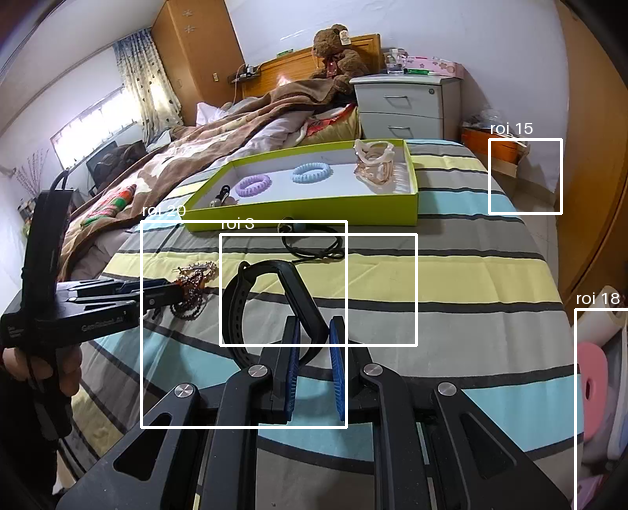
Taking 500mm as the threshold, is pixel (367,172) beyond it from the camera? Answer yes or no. no
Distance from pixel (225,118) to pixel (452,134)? Pixel (225,118) lies at a distance from pixel (452,134) of about 1292mm.
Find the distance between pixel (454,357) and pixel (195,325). The actual distance between pixel (454,357) and pixel (195,325) is close to 194mm.
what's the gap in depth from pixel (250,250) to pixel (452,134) From the camera, pixel (452,134) is more distant than pixel (250,250) by 609mm.
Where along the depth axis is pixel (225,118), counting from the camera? Along the camera's viewing axis, pixel (225,118) is 1257mm out.
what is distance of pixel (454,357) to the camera The depth of pixel (454,357) is 118mm.
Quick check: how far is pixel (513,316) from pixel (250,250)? Between pixel (513,316) and pixel (250,250), the distance is 234mm.
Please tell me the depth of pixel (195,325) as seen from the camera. From where the picture was taken, pixel (195,325) is about 182mm away.
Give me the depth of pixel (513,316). Along the camera's viewing axis, pixel (513,316) is 120mm out.
